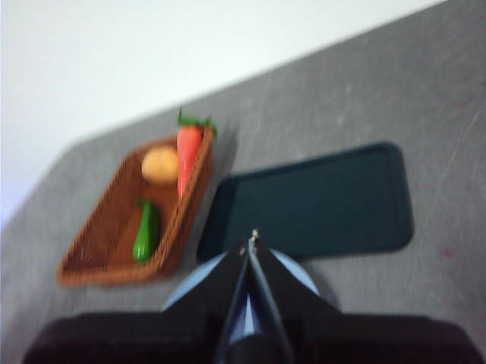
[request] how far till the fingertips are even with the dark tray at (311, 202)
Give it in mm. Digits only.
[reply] 280
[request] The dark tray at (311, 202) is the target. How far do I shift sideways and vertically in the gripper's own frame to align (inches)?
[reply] right: 3.0; down: 4.1
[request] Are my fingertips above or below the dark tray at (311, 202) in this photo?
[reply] below
